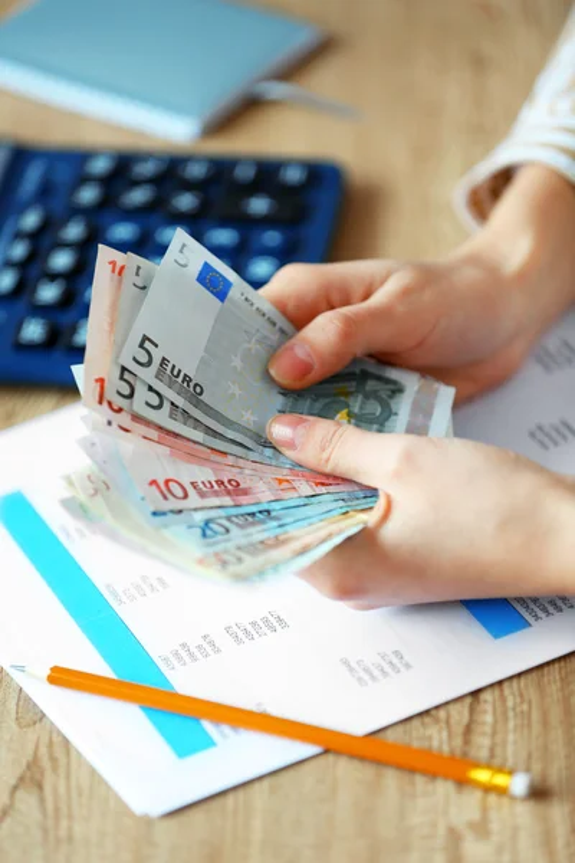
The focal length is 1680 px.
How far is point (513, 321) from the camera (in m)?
0.729
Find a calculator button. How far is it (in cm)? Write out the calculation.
Position in the image: (259, 207)
Edge pixels: (216, 206), (301, 209)
Span in the image = sqrt((301 - 216)^2 + (209 - 206)^2) = 85 px
True span: about 4.1 cm
Depth = focal length * true span / span in the image = 1680 * 4.1 / 85 = 81.0 cm
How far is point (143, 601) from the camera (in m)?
0.623
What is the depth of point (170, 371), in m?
0.628
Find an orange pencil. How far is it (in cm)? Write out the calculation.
Position in the image: (295, 729)
Edge pixels: (15, 665), (528, 786)
Span in the image = sqrt((528 - 15)^2 + (786 - 665)^2) = 527 px
True span: about 17.8 cm
Depth = focal length * true span / span in the image = 1680 * 17.8 / 527 = 56.7 cm
